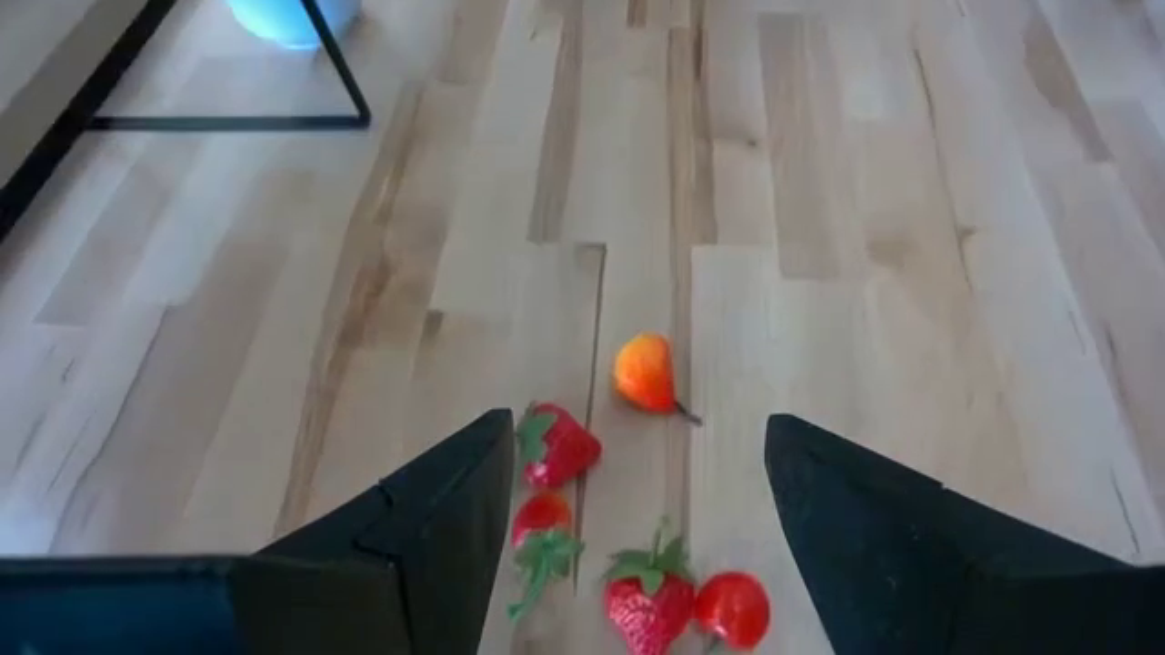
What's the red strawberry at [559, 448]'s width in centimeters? about 3.1 centimeters
